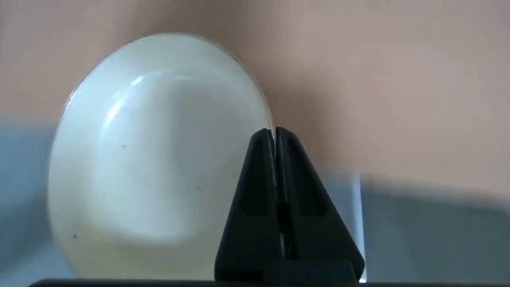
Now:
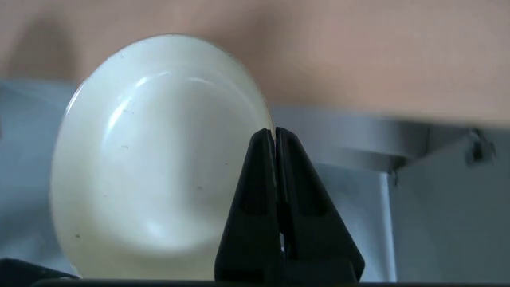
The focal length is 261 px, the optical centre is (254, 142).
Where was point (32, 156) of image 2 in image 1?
out of view
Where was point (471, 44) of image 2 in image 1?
out of view
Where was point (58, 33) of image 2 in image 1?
out of view
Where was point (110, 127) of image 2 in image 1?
moved
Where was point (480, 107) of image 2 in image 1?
out of view
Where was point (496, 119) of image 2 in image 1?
out of view
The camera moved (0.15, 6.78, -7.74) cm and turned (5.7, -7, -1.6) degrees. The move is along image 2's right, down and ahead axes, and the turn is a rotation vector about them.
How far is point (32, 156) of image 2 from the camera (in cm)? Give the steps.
Same point in image 1: out of view, so can't triangulate
Depth: about 57.3 cm
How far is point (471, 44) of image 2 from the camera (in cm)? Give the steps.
Same point in image 1: out of view, so can't triangulate
Depth: about 21.6 cm
